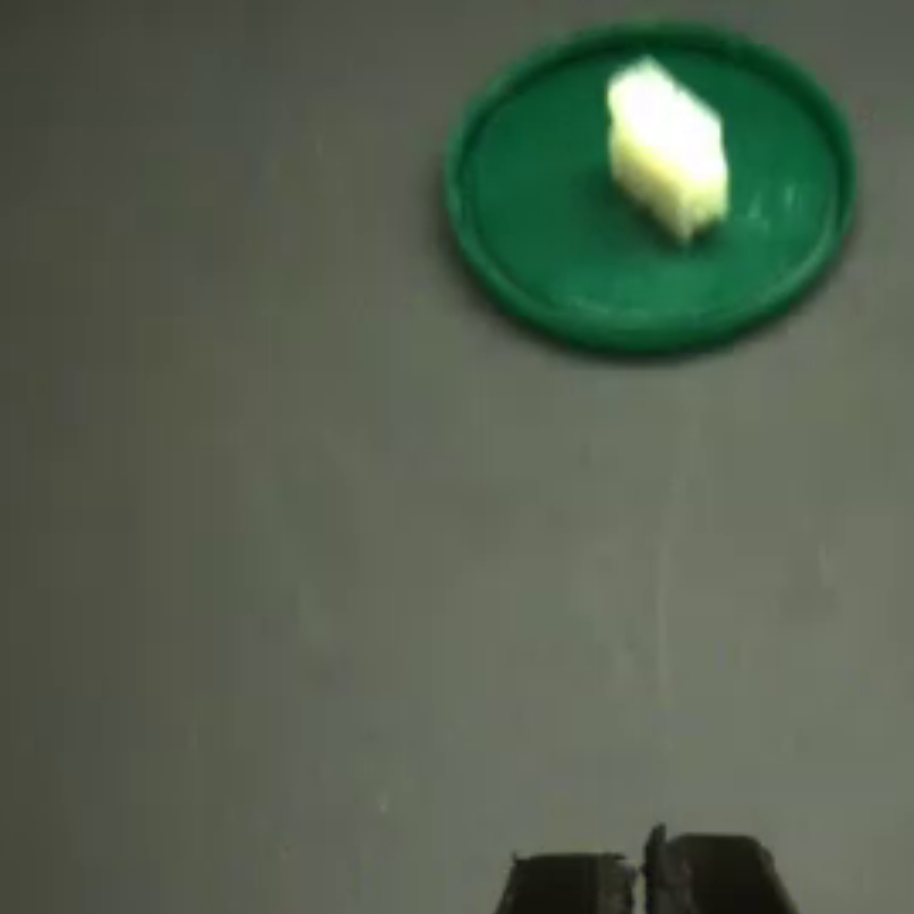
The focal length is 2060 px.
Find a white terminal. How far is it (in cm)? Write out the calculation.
Location: (667, 134)
Opposite edges: (608, 90), (726, 208)
Size in pixels = √((726 − 608)² + (208 − 90)²) = 167 px
True size ≈ 3.3 cm
Distance = focal length × true size / size in pixels = 2060 × 3.3 / 167 = 40.7 cm
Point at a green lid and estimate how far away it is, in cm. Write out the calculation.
Location: (562, 246)
Opposite edges: (446, 188), (854, 188)
Size in pixels = 854 − 446 = 408 px
True size ≈ 8.1 cm
Distance = focal length × true size / size in pixels = 2060 × 8.1 / 408 = 40.9 cm
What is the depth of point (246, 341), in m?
0.401
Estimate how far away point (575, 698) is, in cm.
35.8
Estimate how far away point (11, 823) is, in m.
0.352
